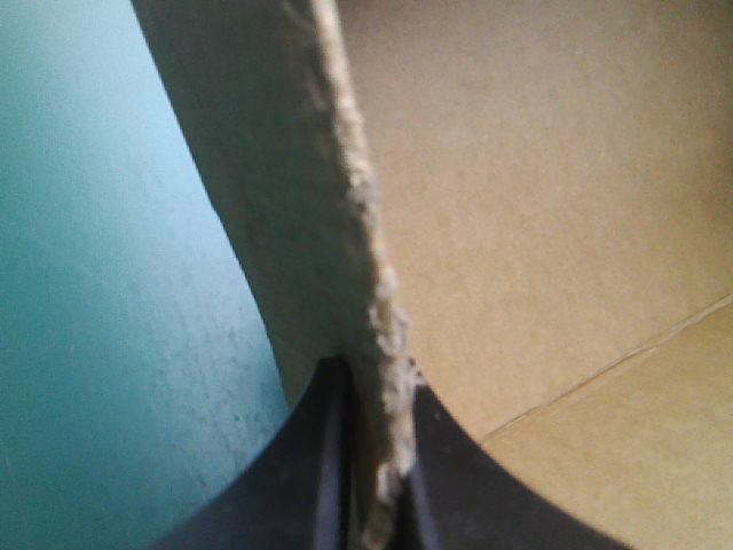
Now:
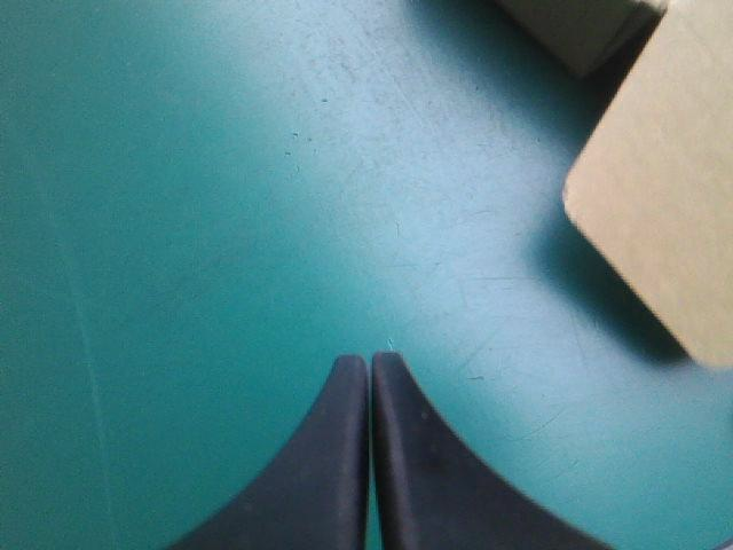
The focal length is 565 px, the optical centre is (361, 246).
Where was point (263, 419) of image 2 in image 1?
out of view
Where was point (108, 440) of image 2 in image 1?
out of view
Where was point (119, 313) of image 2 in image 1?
out of view
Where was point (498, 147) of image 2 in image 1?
out of view
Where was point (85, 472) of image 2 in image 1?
out of view
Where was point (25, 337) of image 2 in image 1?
out of view
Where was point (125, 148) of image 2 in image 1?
out of view
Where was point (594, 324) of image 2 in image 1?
out of view
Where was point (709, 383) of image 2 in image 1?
out of view
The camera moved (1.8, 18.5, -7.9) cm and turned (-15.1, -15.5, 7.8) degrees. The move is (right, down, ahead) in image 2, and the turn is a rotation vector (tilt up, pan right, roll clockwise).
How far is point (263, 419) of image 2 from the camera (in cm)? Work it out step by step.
Match in image 1: out of view, so can't triangulate
Depth by eye ≈ 33.1 cm
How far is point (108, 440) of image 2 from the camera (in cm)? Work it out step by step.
Match in image 1: out of view, so can't triangulate
Depth by eye ≈ 34.2 cm
